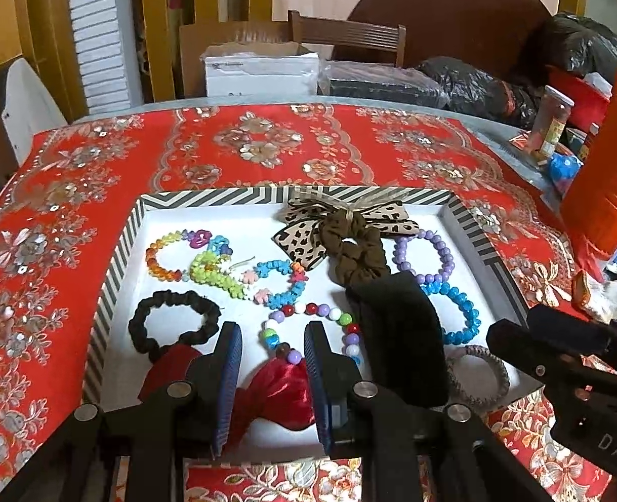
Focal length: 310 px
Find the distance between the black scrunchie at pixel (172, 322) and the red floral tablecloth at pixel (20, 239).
249 millimetres
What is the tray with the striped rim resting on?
a red floral tablecloth
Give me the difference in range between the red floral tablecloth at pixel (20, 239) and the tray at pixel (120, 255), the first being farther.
35 millimetres
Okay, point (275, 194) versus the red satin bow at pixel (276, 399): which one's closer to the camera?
The red satin bow at pixel (276, 399)
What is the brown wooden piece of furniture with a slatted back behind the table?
chair
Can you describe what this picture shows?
A black robotic gripper is reaching over a striped-rim tray of colourful beaded bracelets and hair accessories on a table with a red floral cloth.
